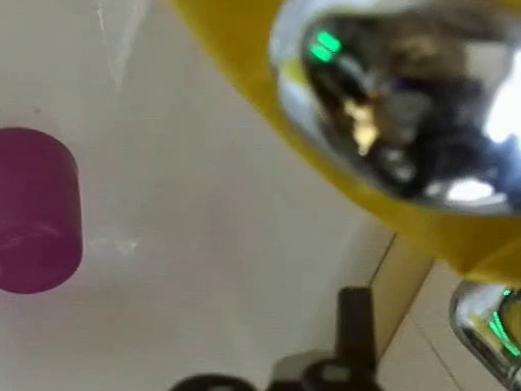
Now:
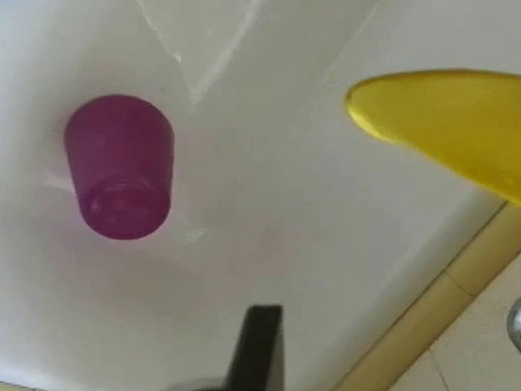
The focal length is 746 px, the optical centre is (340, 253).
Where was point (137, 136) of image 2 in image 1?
[25, 176]
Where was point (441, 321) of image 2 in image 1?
[413, 280]
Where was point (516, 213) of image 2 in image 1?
hidden
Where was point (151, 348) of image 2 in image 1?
[118, 388]
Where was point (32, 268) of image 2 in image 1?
out of view
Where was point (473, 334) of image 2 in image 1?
[450, 288]
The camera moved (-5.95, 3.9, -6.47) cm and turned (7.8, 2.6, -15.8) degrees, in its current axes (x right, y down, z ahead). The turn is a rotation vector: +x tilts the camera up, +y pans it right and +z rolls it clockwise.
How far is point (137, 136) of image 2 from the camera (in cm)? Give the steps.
Same point in image 1: (25, 176)
Lens distortion: small
With the camera's turn undone = (25, 176) rotated by (-7.8, -2.6, 15.8) degrees = (8, 188)
Parallax in x = 8 - 137 = -129 px
Pixels from centre = 8 - 340 = -332 px
Depth = (focal length * move right - pixels from centre * move ahead) / parallax = (746 * (-5.95) - (-332) * (-6.47)) / (-129) = (-4438.7 - 2148.04) / (-129) = -6586.74 / (-129) = 51.1 cm
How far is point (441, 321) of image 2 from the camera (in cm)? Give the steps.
Same point in image 1: (413, 280)
Lens distortion: small
With the camera's turn undone = (413, 280) rotated by (-7.8, -2.6, 15.8) degrees = (356, 396)
Parallax in x = 356 - 441 = -85 px
Pixels from centre = 356 - 340 = 16 px
Depth = (focal length * move right - pixels from centre * move ahead) / parallax = (746 * (-5.95) - 16 * (-6.47)) / (-85) = (-4438.7 - (-103.52)) / (-85) = -4335.18 / (-85) = 51.0 cm
